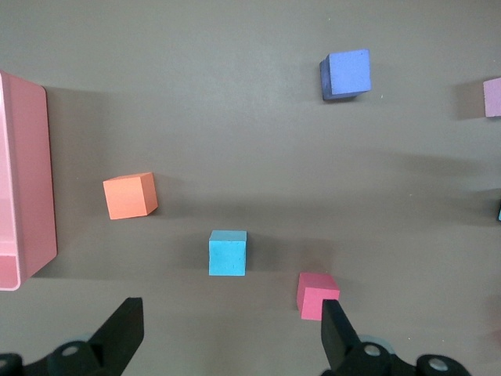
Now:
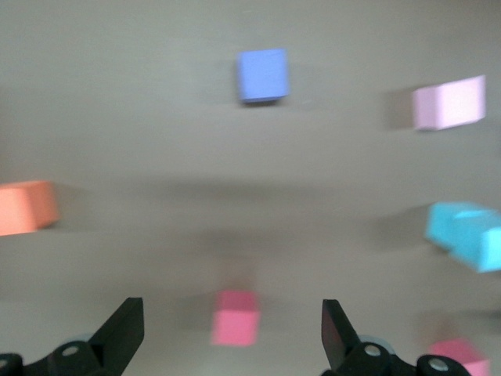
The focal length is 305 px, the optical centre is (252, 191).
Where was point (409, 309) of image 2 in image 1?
[479, 293]
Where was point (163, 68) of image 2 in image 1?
[255, 71]
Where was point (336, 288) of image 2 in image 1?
[408, 271]
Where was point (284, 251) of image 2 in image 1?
[359, 235]
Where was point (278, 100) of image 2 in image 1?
[357, 96]
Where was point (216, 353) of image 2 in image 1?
[294, 333]
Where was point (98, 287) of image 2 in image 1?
[191, 269]
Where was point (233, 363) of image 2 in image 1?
[310, 343]
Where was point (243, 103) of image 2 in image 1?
[326, 99]
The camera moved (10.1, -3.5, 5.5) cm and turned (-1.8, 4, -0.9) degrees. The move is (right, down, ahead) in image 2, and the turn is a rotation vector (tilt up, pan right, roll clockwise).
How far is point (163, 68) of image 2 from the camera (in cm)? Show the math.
In image 1: (255, 71)
Lens distortion: small
Corrected for the turn = (255, 71) rotated by (1.8, -4, 0.9) degrees = (236, 59)
Disparity in x = 236 - 163 = 73 px
Pixels from centre = 236 - 252 = -16 px
Depth = (focal length * move right - pixels from centre * move ahead) / disparity = (305 * 10.1 - (-16) * 5.5) / 73 = (3080.5 - (-88)) / 73 = 3168.5 / 73 = 43.4 cm
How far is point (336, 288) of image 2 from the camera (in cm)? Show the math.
In image 1: (408, 271)
Lens distortion: small
Corrected for the turn = (408, 271) rotated by (1.8, -4, 0.9) degrees = (380, 261)
Disparity in x = 380 - 336 = 44 px
Pixels from centre = 380 - 252 = 128 px
Depth = (focal length * move right - pixels from centre * move ahead) / disparity = (305 * 10.1 - 128 * 5.5) / 44 = (3080.5 - 704) / 44 = 2376.5 / 44 = 54.0 cm
